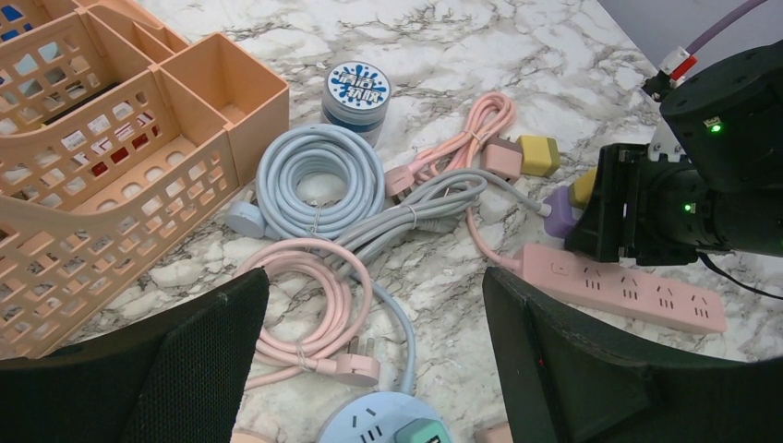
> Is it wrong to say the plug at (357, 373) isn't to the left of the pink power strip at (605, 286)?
yes
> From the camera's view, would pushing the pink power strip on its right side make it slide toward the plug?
yes
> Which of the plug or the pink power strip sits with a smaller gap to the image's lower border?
the plug
